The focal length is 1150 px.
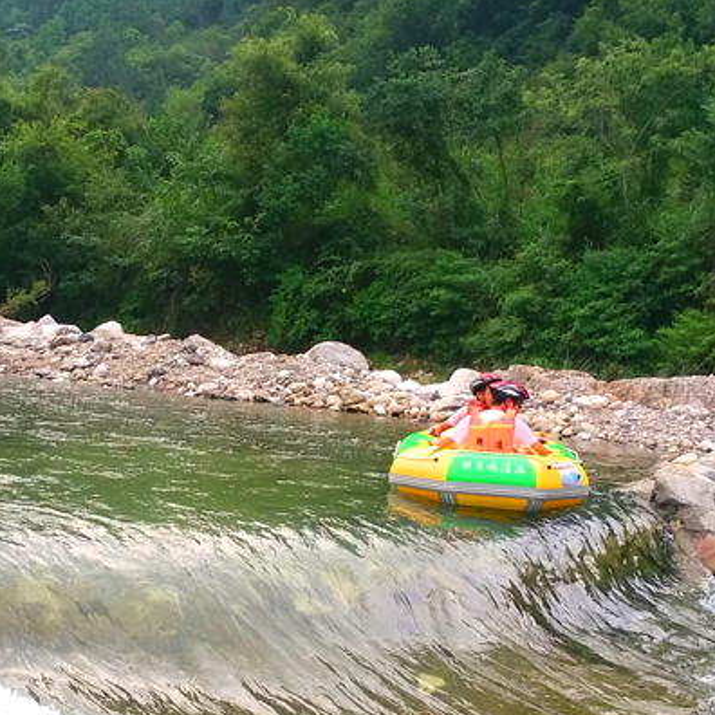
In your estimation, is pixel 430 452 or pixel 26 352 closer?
pixel 430 452

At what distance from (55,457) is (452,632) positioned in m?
5.38

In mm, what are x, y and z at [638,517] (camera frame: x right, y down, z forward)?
(2588, 1484, 10776)

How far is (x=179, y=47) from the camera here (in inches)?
3055

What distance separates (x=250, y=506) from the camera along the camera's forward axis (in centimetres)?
960

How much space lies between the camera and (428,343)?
23.9m

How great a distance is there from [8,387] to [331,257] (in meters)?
9.12

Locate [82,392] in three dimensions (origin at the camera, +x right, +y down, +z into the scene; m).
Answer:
(-4.55, 0.58, 18.83)

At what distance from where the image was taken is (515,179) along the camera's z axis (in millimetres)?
26397

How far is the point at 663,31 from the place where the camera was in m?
39.6

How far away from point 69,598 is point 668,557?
18.5 ft

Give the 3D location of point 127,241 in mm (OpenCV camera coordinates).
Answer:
(-5811, -2925, 29109)

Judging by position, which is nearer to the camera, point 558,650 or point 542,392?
point 558,650

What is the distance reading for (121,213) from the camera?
98.6ft

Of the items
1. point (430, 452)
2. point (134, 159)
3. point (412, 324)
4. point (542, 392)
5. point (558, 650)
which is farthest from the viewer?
point (134, 159)

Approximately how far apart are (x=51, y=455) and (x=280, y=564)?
4.42 meters

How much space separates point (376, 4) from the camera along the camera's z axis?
53785 mm

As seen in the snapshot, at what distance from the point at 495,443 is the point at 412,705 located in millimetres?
4860

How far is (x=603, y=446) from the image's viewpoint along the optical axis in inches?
653

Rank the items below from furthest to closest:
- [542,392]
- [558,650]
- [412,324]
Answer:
[412,324]
[542,392]
[558,650]

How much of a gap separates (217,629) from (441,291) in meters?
16.6

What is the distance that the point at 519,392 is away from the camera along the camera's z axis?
11306 millimetres
